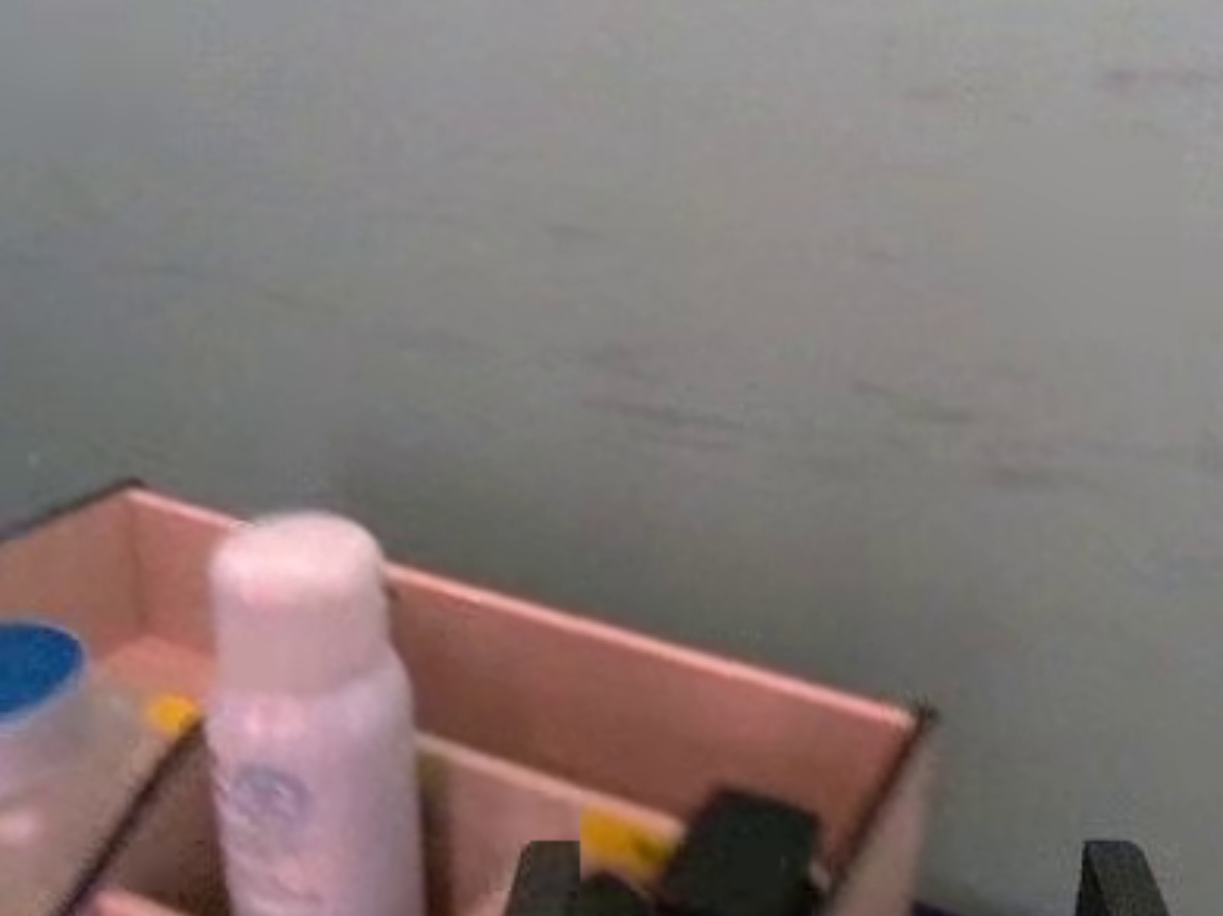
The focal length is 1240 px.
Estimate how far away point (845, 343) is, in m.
0.391
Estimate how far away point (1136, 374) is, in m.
0.361
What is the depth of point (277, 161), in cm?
44.3
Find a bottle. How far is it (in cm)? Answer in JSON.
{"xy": [315, 745], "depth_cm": 26.0}
